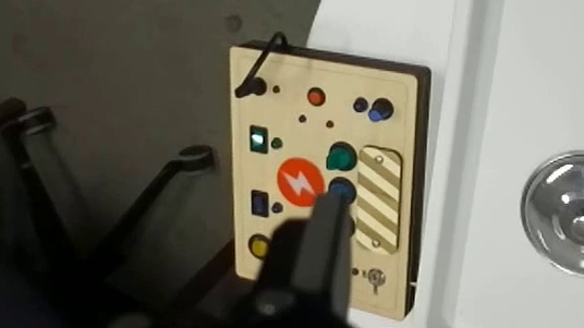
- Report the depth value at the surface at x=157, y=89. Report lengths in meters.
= 1.707
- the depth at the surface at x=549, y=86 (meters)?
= 0.516
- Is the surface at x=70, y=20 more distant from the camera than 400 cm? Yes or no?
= No.
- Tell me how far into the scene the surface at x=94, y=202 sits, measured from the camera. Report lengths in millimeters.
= 1907
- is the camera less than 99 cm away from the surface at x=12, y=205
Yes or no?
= No.
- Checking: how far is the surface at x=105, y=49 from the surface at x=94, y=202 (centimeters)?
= 37.3
